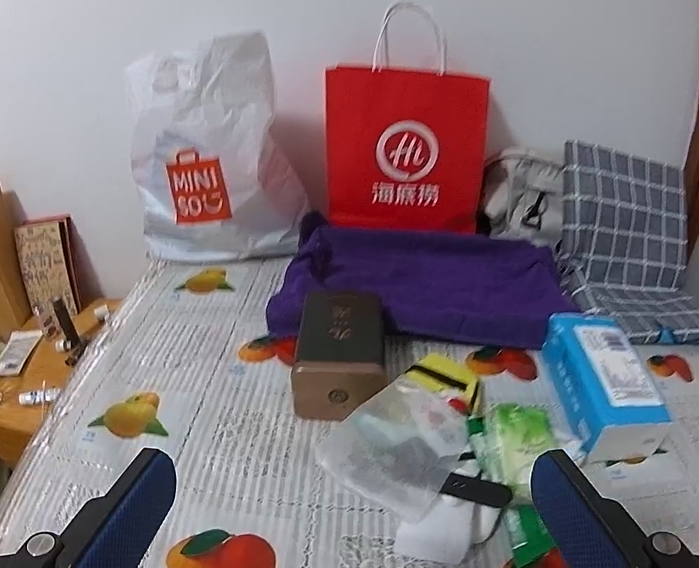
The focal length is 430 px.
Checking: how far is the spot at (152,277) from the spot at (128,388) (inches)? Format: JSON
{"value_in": 9.0}
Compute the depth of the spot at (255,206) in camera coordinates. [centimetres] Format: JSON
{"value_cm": 55.1}
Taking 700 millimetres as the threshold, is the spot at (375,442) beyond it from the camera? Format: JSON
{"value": false}
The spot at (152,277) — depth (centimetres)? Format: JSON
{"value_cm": 58.5}
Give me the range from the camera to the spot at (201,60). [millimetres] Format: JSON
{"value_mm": 436}
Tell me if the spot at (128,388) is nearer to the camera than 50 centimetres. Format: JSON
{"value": true}
